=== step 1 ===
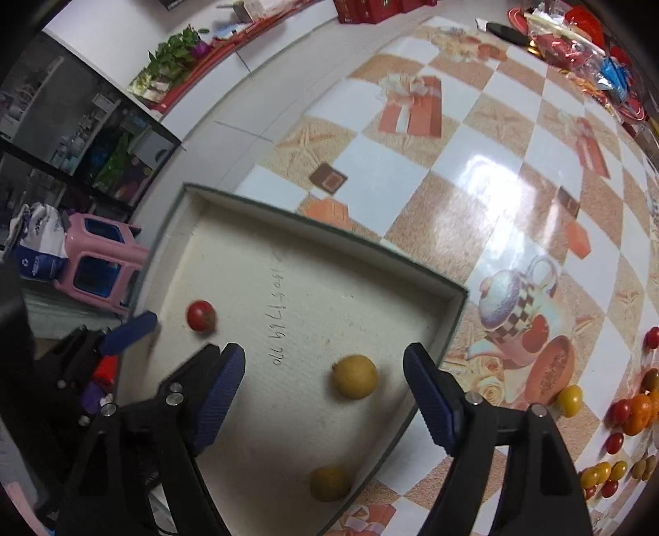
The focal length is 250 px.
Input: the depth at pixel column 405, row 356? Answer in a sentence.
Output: From where the picture was taken, pixel column 405, row 356 is about 0.111 m away.
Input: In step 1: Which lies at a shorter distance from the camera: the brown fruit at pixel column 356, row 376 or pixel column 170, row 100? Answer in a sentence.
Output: Measured from the camera, the closer of the brown fruit at pixel column 356, row 376 and pixel column 170, row 100 is the brown fruit at pixel column 356, row 376.
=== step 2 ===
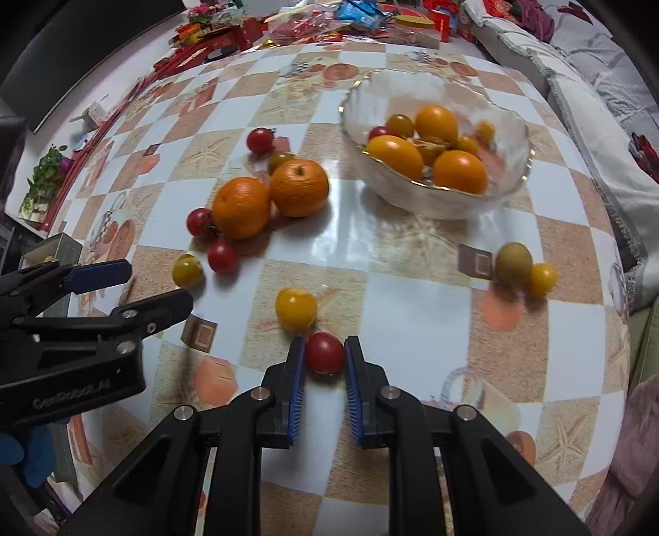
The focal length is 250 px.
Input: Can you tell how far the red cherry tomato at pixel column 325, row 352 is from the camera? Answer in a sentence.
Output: The z-distance from the camera to the red cherry tomato at pixel column 325, row 352 is 0.114 m.
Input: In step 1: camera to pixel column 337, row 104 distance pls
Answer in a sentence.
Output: The camera is separated from pixel column 337, row 104 by 0.190 m.
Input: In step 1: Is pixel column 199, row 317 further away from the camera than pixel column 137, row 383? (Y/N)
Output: N
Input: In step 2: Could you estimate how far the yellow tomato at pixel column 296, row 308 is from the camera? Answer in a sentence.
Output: The yellow tomato at pixel column 296, row 308 appears at a camera distance of 0.122 m.
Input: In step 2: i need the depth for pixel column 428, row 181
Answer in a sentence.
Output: The range from the camera to pixel column 428, row 181 is 0.145 m.
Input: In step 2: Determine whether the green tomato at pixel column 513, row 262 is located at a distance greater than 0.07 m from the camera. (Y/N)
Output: Y
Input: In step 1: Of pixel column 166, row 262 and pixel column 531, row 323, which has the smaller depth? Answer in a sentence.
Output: Of pixel column 531, row 323 and pixel column 166, row 262, the one nearer the lens is pixel column 531, row 323.
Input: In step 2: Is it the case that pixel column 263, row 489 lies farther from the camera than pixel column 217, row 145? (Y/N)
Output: N
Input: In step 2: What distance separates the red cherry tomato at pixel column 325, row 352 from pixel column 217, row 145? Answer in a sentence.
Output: The distance of the red cherry tomato at pixel column 325, row 352 from pixel column 217, row 145 is about 0.209 m.
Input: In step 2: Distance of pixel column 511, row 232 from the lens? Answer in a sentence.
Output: Measured from the camera, pixel column 511, row 232 is 0.137 m away.
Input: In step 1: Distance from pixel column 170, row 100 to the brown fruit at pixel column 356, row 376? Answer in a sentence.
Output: Measured point to point, the brown fruit at pixel column 356, row 376 and pixel column 170, row 100 are 1.399 m apart.
